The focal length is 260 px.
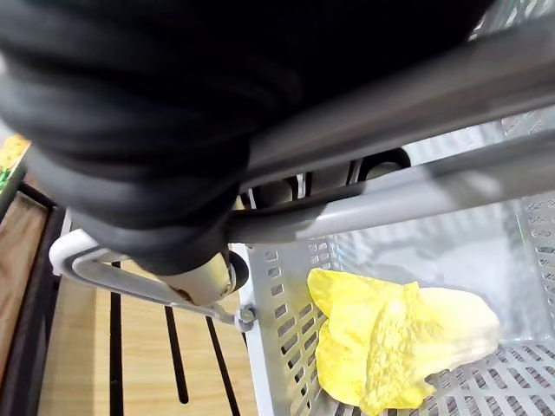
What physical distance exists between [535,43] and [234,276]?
0.101 m

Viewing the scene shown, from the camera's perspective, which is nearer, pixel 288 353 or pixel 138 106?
pixel 138 106

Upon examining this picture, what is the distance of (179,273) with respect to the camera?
2.88 inches

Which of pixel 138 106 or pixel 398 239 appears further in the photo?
pixel 398 239

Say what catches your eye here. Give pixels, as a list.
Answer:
- yellow leafy vegetable [399, 333]

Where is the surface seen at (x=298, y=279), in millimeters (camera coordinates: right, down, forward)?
(26, 57, 244)

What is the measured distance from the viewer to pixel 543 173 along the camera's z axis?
0.160 feet

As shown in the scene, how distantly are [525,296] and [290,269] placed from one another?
0.241 metres

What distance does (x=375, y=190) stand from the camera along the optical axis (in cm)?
6.4

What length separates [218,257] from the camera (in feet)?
0.262

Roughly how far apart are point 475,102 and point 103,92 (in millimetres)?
60

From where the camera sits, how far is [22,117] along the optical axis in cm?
4.0

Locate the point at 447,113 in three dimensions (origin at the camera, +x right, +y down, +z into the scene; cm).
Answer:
(3.1, -1.8, 4.6)

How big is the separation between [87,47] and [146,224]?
0.104ft

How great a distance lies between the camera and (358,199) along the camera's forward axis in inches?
2.56

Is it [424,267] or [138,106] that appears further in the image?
[424,267]

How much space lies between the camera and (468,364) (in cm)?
23.4

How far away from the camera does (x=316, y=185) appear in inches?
3.36
